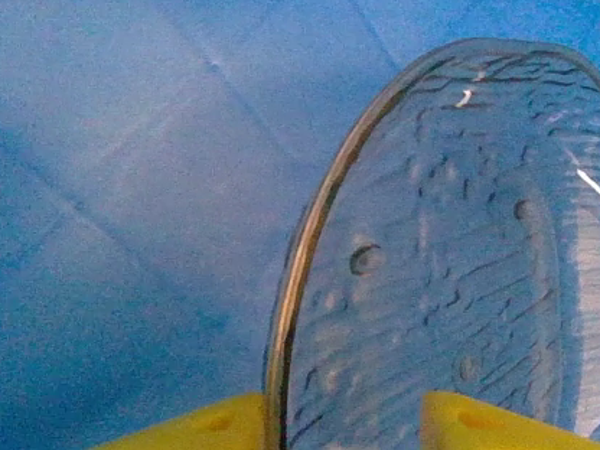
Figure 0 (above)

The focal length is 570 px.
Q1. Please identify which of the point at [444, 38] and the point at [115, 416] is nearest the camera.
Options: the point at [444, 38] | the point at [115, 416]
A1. the point at [115, 416]

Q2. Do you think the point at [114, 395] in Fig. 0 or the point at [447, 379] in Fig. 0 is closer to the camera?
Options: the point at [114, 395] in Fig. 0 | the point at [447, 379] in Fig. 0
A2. the point at [114, 395] in Fig. 0

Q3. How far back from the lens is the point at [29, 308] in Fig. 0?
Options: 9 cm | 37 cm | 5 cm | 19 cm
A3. 9 cm

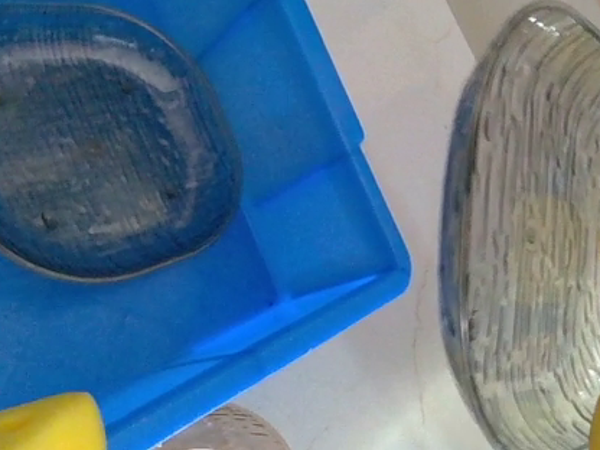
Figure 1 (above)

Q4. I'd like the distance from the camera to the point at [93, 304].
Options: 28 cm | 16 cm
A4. 28 cm

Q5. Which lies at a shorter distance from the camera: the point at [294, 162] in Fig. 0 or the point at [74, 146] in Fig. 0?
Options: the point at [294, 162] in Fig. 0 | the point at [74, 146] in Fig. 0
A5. the point at [74, 146] in Fig. 0

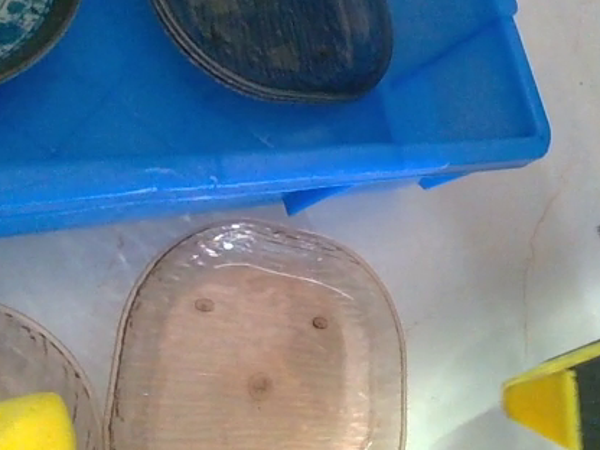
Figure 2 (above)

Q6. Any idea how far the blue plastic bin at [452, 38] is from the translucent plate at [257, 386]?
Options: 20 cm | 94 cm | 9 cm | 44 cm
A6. 20 cm

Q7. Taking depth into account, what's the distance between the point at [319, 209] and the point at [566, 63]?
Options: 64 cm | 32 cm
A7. 32 cm

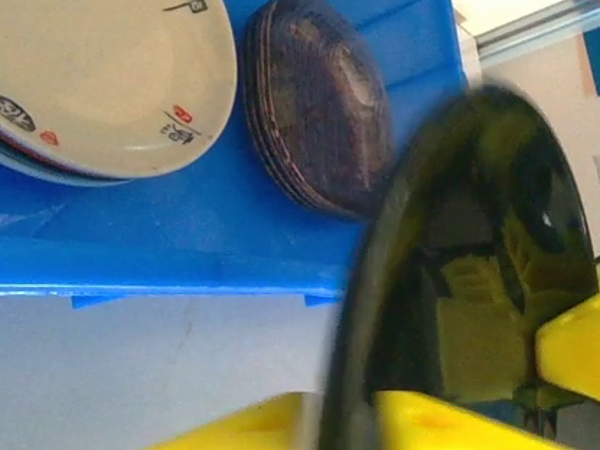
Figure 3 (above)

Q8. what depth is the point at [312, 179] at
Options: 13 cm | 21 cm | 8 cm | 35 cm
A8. 35 cm

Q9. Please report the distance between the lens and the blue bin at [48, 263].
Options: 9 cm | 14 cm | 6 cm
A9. 14 cm

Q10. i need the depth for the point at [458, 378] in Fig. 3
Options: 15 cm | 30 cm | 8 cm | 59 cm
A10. 15 cm

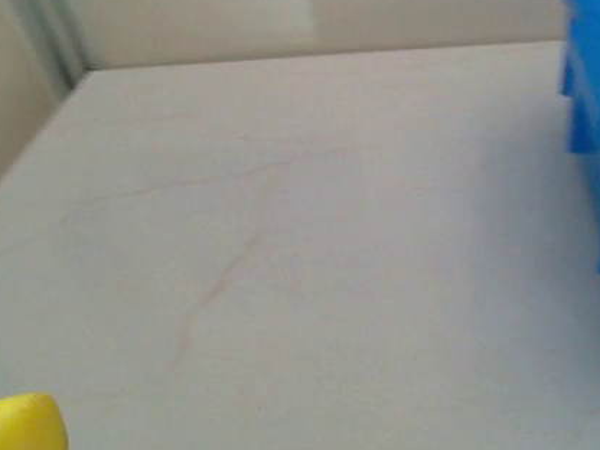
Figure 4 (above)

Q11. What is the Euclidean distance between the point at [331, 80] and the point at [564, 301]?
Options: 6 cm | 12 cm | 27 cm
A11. 27 cm

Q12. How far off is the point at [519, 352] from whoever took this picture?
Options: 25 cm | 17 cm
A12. 25 cm

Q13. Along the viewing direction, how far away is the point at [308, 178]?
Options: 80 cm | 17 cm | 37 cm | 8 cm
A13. 37 cm

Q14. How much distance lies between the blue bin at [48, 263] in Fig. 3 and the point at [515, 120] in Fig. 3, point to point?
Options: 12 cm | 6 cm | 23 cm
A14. 12 cm

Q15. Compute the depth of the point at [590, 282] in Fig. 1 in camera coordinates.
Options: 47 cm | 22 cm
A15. 22 cm

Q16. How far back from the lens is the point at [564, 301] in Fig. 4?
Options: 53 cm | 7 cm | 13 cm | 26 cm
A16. 26 cm

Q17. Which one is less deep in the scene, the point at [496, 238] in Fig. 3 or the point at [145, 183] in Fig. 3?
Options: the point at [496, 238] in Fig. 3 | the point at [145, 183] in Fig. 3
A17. the point at [496, 238] in Fig. 3

